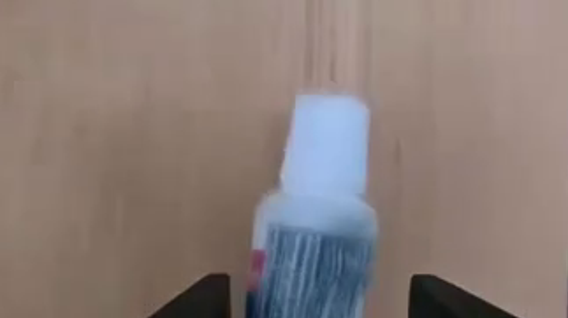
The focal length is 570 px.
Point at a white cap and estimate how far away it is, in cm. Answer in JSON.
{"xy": [327, 141], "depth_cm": 11.9}
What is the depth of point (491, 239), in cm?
14.4
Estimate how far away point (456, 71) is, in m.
0.139
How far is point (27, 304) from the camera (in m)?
0.119
